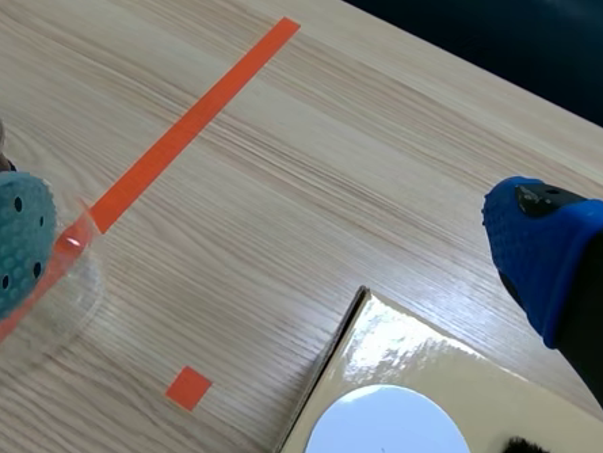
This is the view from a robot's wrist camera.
Q1. Depth of the white round paddle at column 390, row 452 from the viewer? A rough figure will do.
A1. 22cm

Q2. Tell me how far into the scene pixel column 539, row 64 sits, measured from the camera. A rough figure will do.
A2. 51cm

Q3. camera to the cardboard box at column 388, row 343 distance pls
A rough figure will do.
A3. 24cm

Q4. Determine whether pixel column 328, row 250 or pixel column 426, row 392 is closer to the camera.
A4. Pixel column 426, row 392

Q5. Is the distance from the camera to pixel column 19, row 77 greater than the distance to pixel column 0, row 408?
A5. Yep

